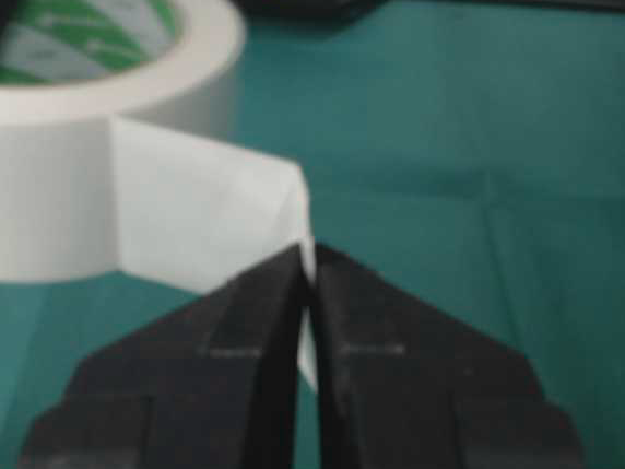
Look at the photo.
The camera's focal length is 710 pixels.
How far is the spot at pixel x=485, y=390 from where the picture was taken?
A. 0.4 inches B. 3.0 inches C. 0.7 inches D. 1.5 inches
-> B
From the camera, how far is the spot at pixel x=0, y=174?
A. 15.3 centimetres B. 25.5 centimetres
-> A
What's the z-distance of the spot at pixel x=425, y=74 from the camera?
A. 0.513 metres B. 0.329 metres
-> A
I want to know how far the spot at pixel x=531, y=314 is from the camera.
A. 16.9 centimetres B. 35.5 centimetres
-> B
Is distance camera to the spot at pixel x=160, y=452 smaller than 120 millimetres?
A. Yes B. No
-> A
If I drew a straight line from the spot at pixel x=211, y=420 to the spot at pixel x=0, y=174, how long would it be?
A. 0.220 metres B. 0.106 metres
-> B
